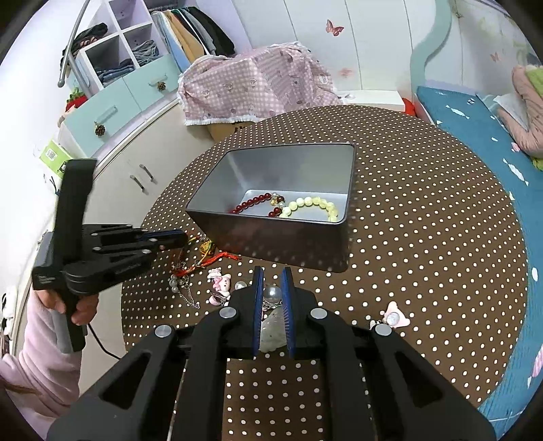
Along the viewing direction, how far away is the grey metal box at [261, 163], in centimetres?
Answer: 23.0 cm.
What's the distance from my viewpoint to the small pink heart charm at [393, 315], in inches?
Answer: 5.0 in.
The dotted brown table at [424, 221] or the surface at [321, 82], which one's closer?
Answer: The dotted brown table at [424, 221].
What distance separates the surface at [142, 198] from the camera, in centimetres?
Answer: 84.1 cm.
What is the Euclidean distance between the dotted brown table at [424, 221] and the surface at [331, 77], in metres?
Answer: 1.260 m.
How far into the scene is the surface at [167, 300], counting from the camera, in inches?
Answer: 8.1 in.
